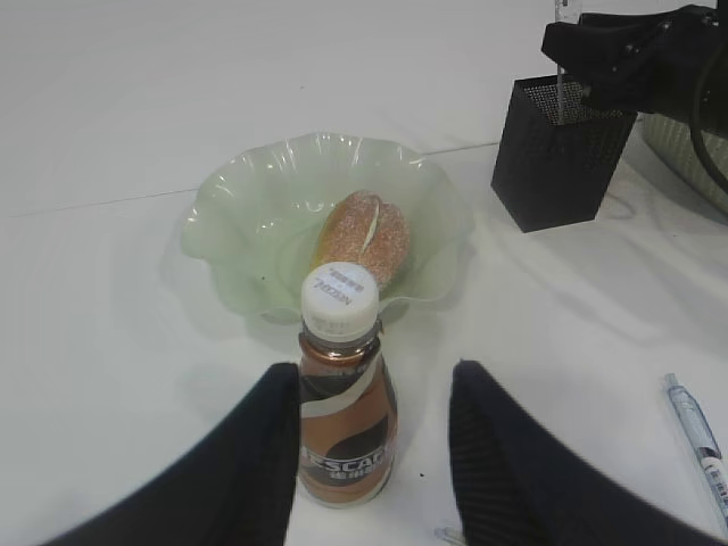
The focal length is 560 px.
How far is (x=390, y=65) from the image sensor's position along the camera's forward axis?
711 mm

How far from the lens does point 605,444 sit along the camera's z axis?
355 mm

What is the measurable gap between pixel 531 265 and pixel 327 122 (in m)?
0.284

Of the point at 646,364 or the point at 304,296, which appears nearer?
the point at 304,296

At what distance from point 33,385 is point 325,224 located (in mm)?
228

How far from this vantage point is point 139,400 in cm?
37.5

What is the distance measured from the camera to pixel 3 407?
1.217ft

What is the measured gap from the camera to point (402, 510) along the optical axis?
1.071 ft

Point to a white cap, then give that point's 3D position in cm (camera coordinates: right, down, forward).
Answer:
[340, 302], at (-1.0, 1.9, 22.2)

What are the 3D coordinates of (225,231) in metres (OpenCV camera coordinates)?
(-0.110, -0.018, 0.443)

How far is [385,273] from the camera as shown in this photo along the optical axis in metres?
0.404

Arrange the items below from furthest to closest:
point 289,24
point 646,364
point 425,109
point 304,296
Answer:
point 289,24 → point 425,109 → point 646,364 → point 304,296

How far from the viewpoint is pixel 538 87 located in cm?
47.2

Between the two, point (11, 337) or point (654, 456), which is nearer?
point (654, 456)

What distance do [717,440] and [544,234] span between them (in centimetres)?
20.3

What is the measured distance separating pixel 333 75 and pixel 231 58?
0.138m

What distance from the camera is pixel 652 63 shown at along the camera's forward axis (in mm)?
335

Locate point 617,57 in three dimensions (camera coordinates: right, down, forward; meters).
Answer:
(0.154, -0.120, 0.344)
